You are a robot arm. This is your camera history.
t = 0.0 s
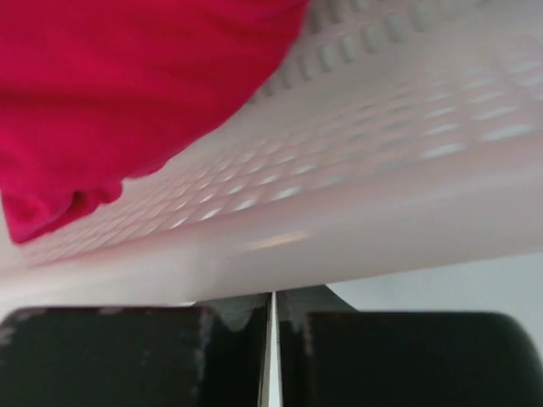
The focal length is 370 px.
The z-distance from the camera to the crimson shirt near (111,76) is 0.118 metres.
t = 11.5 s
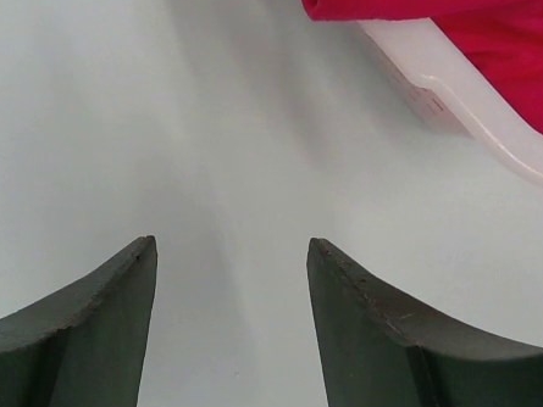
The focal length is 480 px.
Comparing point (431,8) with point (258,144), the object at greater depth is point (258,144).
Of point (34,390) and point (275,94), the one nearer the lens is point (34,390).
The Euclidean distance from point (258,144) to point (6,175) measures 0.129 metres.
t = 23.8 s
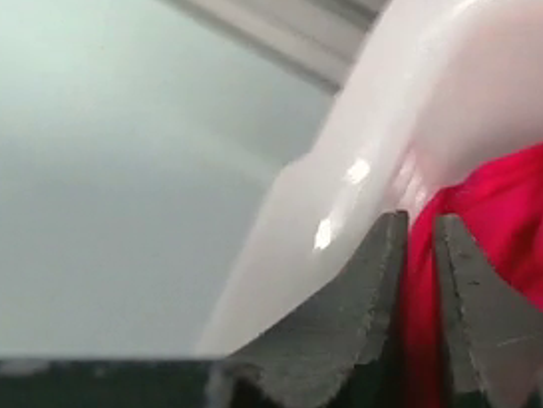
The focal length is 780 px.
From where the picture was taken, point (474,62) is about 0.154 metres away.
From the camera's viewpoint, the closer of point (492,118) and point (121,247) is point (492,118).
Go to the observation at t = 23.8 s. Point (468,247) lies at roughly 0.120 metres from the camera.
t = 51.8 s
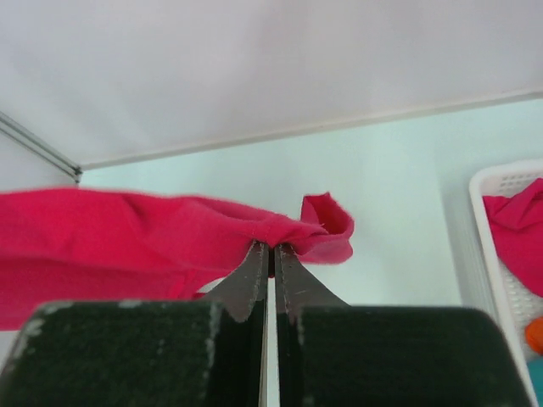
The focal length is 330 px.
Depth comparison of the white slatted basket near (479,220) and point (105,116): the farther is point (105,116).
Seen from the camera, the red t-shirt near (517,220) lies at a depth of 0.451 metres.
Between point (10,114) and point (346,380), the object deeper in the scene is point (10,114).
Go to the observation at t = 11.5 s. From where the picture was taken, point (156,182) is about 0.237 metres away.
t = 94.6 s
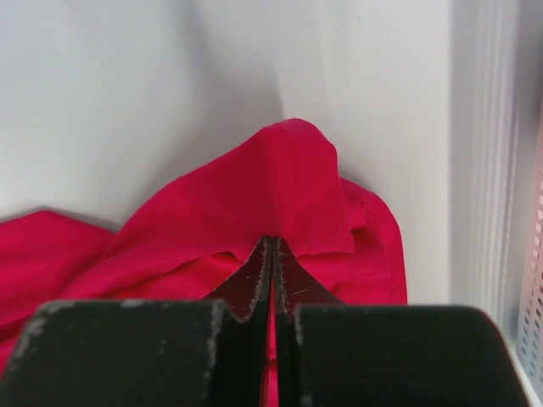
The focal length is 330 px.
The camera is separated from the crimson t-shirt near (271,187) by 0.152 metres.
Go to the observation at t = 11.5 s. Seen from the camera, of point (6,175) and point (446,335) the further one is point (6,175).
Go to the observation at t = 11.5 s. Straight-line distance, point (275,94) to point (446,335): 0.187 metres.
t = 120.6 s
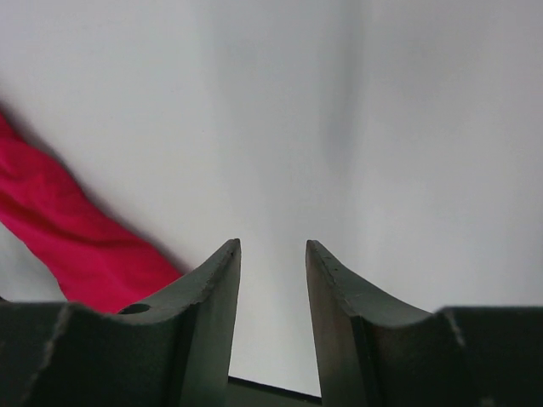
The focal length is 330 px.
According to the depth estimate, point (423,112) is 0.215 metres from the camera.
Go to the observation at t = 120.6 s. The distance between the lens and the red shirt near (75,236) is 0.342 metres.
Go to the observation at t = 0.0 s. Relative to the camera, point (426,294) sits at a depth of 0.164 metres.
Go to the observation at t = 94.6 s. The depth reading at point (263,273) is 0.100 metres.
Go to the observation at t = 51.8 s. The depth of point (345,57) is 0.585 metres.
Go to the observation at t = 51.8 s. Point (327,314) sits 0.034 metres from the camera.
